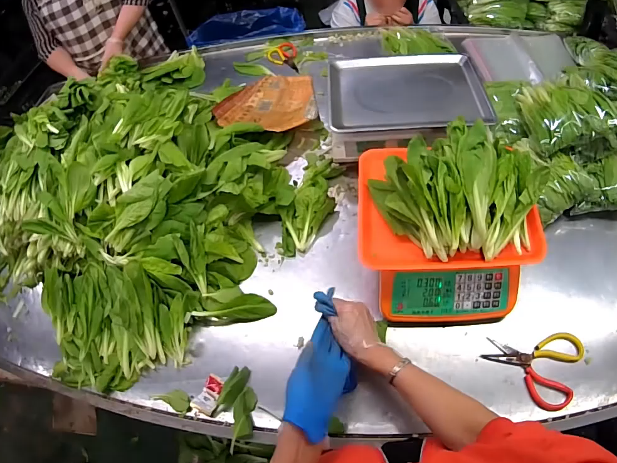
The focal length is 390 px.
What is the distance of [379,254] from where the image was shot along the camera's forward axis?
0.576 m

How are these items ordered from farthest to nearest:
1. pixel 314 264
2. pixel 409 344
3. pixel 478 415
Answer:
pixel 314 264 → pixel 409 344 → pixel 478 415

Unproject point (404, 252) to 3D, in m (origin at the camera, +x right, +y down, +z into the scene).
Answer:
(0.142, 0.031, 0.562)

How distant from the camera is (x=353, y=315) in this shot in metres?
0.556

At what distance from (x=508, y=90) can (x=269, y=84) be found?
2.009ft

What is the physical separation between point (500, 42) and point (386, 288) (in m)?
0.866

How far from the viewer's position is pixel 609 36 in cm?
82.9

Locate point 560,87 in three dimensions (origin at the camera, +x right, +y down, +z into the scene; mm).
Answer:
(536, -294, 646)

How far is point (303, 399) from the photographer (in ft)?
1.419

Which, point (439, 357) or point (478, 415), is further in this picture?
point (439, 357)

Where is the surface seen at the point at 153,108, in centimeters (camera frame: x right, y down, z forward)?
(-34.2, -26.8, 76.9)

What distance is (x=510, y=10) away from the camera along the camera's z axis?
38.70 inches

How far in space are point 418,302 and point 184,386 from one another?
0.427 m

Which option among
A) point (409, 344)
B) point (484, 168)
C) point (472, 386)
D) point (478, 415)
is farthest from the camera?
point (409, 344)

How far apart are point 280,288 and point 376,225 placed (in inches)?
8.43

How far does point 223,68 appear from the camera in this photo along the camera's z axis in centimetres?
107.7

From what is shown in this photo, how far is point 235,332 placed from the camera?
665mm

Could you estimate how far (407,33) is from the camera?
3.153ft

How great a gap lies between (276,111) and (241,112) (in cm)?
9.1

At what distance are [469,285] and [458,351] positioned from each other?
0.363 feet

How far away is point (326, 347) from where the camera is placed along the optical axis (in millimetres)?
545

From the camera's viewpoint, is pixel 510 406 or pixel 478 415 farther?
pixel 510 406

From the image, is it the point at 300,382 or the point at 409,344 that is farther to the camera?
the point at 409,344
